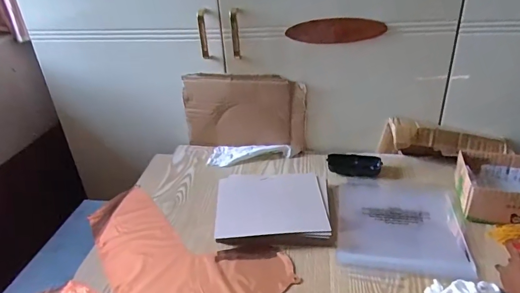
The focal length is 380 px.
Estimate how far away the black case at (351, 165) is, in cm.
80.4
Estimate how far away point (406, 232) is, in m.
0.67
